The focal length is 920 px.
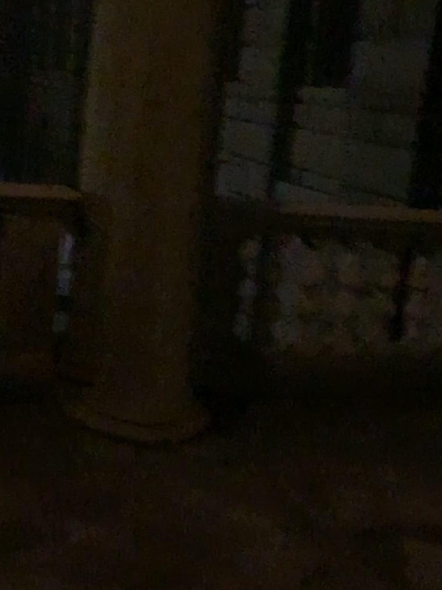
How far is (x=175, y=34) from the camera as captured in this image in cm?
351

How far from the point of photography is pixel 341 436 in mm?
4341

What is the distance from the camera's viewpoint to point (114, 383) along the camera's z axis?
3.86m

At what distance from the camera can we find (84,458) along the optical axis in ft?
12.5

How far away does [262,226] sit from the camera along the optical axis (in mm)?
4571

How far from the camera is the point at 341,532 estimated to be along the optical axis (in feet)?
11.2

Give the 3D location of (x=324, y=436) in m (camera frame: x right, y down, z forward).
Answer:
(0.47, 0.65, 4.32)

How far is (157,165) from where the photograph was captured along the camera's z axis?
359 centimetres

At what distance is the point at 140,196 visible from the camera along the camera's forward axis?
12.0 ft

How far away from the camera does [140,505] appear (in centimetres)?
344
